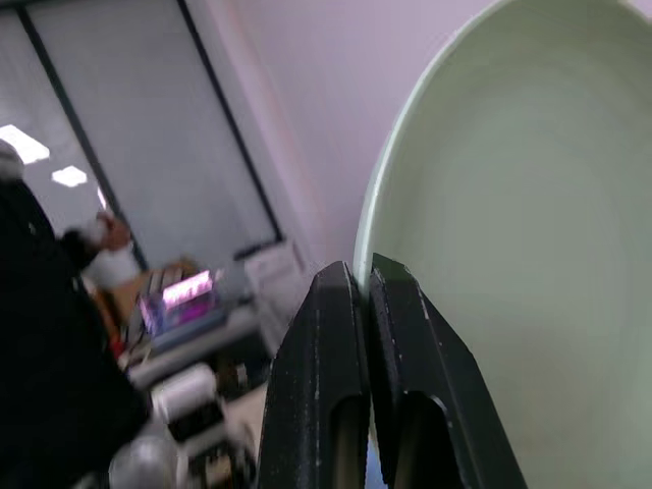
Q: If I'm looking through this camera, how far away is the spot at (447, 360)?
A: Approximately 6.4 cm
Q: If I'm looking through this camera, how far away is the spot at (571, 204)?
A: Approximately 13.5 cm
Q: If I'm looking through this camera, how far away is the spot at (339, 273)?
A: Approximately 8.1 cm
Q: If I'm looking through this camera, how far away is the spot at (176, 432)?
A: Approximately 29.4 cm
